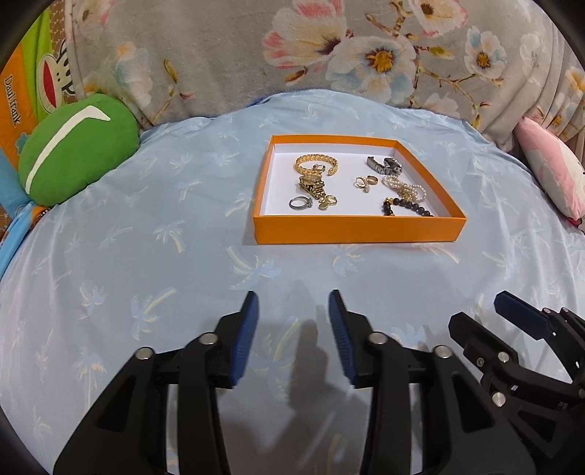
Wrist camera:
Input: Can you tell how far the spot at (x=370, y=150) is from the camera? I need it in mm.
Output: Approx. 330 mm
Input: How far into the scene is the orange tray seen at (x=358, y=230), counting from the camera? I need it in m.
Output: Approx. 0.183 m
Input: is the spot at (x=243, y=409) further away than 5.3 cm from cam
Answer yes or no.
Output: Yes
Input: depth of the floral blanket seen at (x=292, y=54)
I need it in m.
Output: Approx. 0.362 m
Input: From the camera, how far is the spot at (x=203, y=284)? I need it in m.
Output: Approx. 0.165 m
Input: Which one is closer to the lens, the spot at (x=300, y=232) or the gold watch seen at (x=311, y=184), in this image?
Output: The spot at (x=300, y=232)
